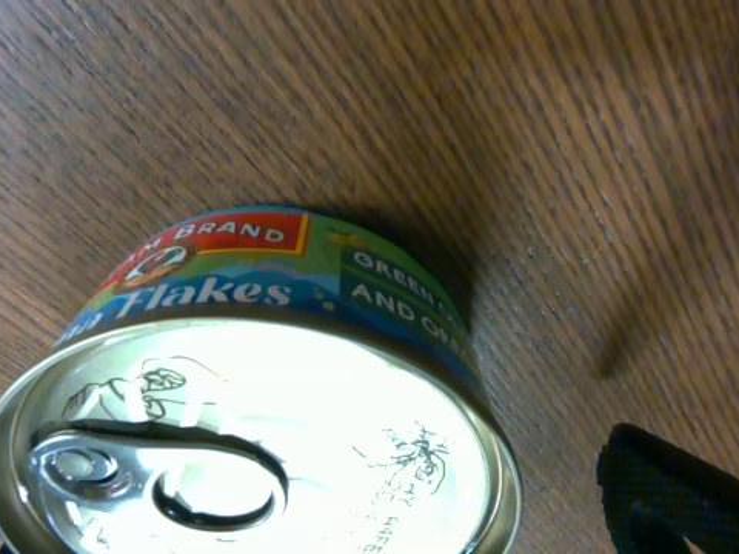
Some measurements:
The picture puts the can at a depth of 0.07 m.
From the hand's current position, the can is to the left.
